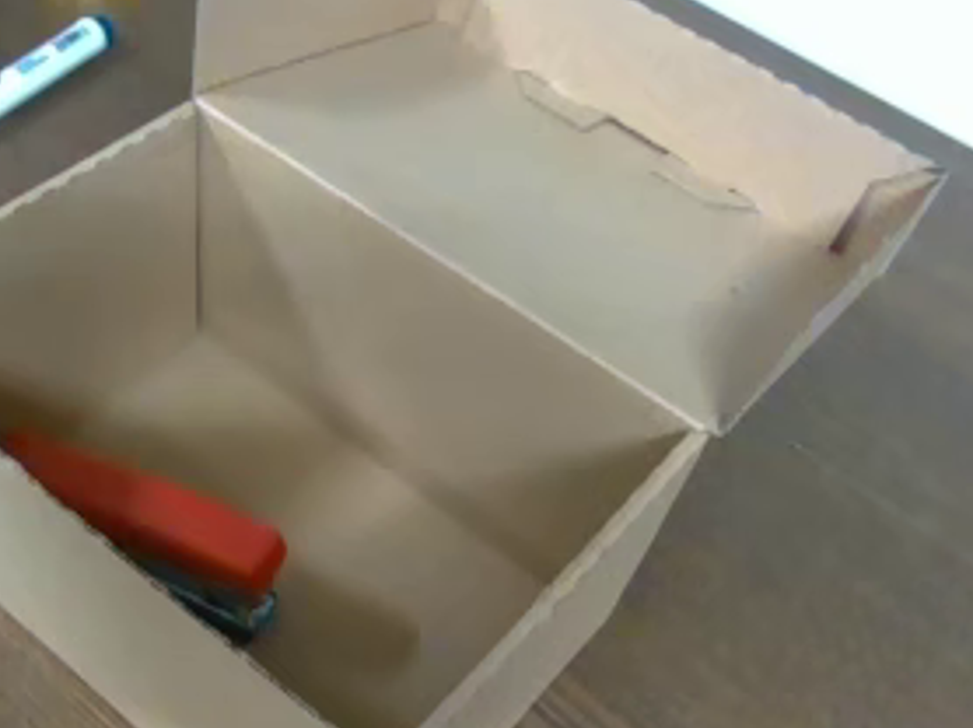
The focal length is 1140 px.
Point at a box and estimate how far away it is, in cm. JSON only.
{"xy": [414, 292], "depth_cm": 34.7}
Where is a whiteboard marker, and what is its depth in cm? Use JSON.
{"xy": [40, 68], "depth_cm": 49.7}
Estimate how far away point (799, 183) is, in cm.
38.6
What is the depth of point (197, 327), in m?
0.431
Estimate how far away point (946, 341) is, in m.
0.477
